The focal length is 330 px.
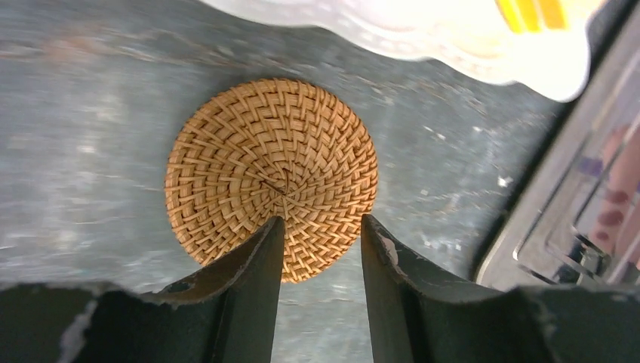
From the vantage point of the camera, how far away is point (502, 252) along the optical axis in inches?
9.15

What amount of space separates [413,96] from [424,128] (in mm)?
19

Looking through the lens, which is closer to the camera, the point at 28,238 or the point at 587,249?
the point at 28,238

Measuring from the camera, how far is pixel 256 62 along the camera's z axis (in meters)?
0.134

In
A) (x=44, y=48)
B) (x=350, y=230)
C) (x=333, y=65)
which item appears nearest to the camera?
(x=44, y=48)

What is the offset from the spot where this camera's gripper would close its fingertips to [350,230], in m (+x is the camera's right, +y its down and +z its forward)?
(0.015, 0.006, 0.020)

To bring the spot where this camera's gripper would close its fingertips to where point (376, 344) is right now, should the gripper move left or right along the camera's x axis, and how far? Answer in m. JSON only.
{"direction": "right", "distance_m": 0.018}

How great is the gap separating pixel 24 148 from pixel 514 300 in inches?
5.90

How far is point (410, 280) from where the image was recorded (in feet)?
0.257

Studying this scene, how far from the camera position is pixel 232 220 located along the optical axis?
0.146 m

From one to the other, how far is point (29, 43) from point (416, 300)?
0.140 metres

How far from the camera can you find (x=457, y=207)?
7.97 inches

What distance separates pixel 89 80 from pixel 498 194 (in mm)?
225

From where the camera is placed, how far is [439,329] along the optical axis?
0.160 feet

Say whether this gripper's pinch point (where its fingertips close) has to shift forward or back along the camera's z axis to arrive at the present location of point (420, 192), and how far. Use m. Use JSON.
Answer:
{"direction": "forward", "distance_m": 0.038}

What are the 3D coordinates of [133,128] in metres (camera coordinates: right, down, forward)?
(-0.073, -0.021, 0.124)

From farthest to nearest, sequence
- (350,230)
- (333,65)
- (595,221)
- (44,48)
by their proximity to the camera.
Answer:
1. (595,221)
2. (350,230)
3. (333,65)
4. (44,48)

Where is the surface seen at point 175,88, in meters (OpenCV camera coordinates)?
(-0.058, -0.036, 0.126)

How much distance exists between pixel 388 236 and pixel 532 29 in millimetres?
130

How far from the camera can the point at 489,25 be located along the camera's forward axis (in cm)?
16.0

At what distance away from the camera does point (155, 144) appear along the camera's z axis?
0.423 feet

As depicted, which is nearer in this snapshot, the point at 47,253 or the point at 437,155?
the point at 47,253

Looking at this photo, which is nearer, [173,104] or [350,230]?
[173,104]

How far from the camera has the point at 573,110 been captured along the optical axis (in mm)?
218

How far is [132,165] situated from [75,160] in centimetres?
1.9

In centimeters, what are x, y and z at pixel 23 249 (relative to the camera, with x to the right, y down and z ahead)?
(-11.3, 2.5, 12.2)

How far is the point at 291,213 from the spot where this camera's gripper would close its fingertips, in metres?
0.016
